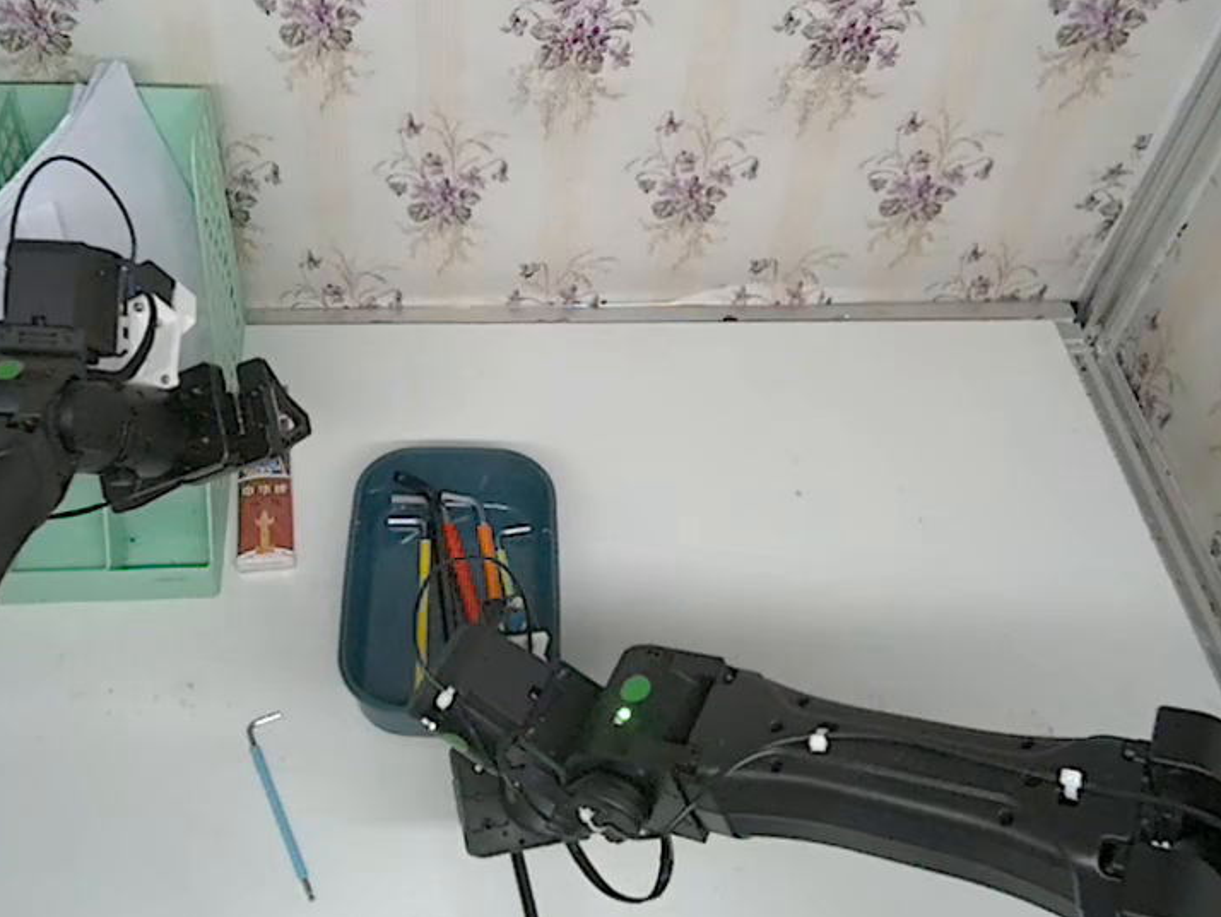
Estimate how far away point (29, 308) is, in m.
0.678
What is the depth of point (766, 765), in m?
0.533
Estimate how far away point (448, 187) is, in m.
1.177
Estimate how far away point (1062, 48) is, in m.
1.074
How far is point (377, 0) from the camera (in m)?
1.029
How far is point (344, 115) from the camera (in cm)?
111.5
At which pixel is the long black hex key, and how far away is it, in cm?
(442, 597), 101.4 cm
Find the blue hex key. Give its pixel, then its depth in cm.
(267, 787), 92.4 cm
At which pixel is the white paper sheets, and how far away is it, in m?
(108, 173), 0.761 m
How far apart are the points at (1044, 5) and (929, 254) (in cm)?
27.1
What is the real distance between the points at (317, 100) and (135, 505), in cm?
46.5
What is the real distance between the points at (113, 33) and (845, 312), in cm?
74.2
